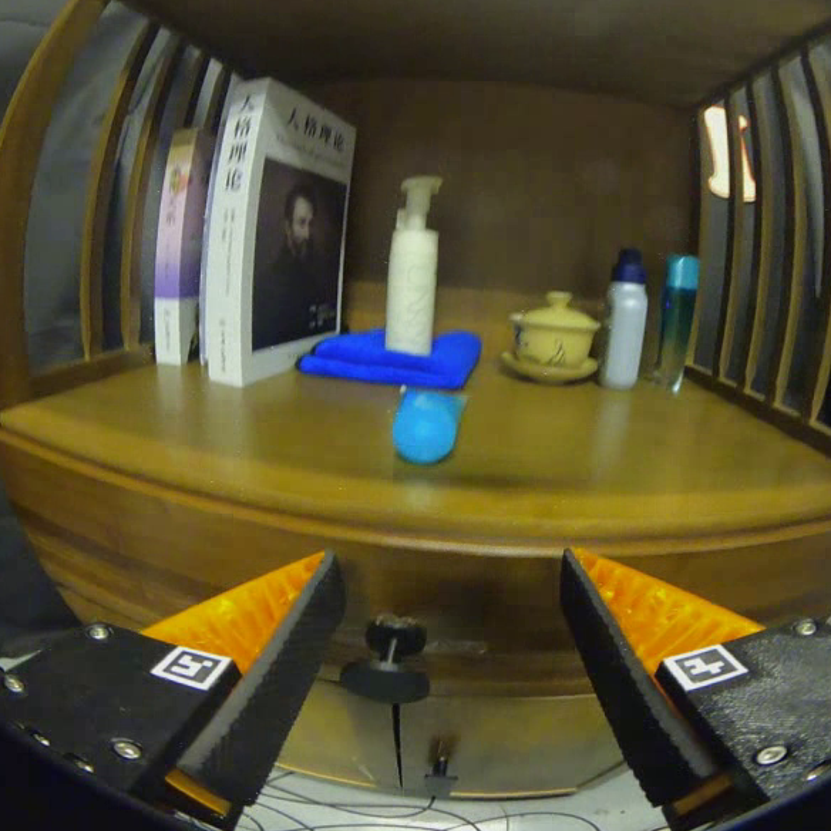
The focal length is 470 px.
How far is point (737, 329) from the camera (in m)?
0.39
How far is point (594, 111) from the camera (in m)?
0.45
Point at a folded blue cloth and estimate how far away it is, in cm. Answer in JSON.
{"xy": [393, 359], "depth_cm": 36.1}
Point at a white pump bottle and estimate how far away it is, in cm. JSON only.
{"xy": [411, 272], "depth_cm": 39.0}
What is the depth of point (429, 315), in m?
0.41
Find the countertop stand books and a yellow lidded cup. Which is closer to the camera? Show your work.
Countertop stand books: pixel (275, 229), depth ≈ 32.5 cm
Yellow lidded cup: pixel (552, 336), depth ≈ 37.5 cm
Compare the depths: 32.5 < 37.5
Closer to the camera: countertop stand books
